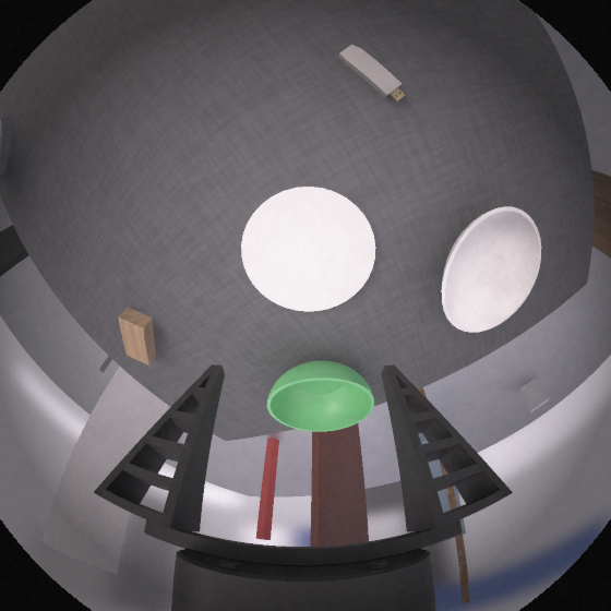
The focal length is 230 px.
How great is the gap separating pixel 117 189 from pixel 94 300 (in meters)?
0.141

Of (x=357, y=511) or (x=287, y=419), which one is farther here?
(x=357, y=511)

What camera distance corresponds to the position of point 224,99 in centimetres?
9.8

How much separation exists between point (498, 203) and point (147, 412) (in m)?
1.999

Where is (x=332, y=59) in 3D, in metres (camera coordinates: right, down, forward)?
(0.016, -0.149, 0.082)

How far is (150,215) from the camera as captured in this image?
0.461ft

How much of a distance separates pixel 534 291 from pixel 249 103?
1.025 feet

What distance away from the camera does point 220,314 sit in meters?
0.192

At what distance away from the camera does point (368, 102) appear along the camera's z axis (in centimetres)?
9.9

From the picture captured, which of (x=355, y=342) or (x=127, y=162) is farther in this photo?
(x=355, y=342)

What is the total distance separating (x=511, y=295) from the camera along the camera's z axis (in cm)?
15.1

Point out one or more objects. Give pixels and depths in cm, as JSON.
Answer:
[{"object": "plug", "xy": [372, 72], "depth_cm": 8.2}, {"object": "bowl", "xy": [320, 397], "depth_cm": 24.5}, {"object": "coaster", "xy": [308, 249], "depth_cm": 15.3}, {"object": "block", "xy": [138, 335], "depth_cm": 18.6}]

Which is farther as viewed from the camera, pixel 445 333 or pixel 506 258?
pixel 445 333

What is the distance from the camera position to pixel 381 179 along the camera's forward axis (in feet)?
0.418

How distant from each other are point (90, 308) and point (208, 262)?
192 mm

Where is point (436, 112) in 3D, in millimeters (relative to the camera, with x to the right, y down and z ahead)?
(85, -125, 96)

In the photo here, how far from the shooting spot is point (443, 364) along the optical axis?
0.738ft

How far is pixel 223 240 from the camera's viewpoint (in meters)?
0.154
